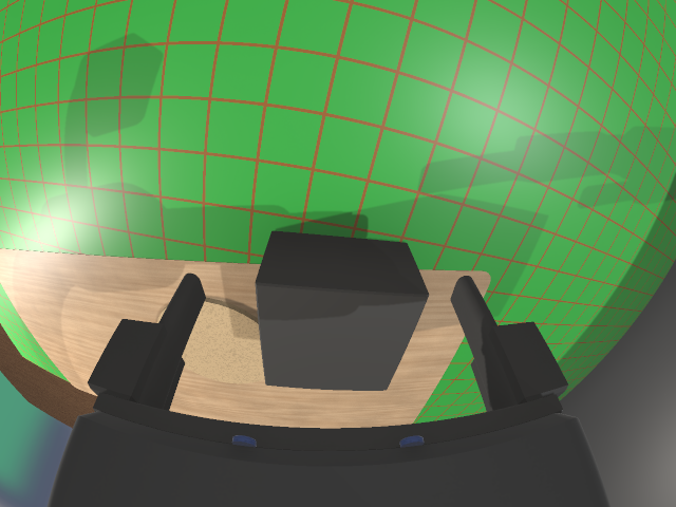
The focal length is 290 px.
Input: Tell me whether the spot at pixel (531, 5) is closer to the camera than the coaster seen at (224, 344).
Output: Yes
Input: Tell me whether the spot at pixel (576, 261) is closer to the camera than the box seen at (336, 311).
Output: No
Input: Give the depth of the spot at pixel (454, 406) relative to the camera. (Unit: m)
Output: 0.273 m or so.
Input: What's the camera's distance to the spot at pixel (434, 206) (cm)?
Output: That's 14.3 cm.
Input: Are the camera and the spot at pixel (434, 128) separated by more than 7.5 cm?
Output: Yes
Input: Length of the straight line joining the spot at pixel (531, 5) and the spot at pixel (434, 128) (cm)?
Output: Best guess: 9.1 cm.
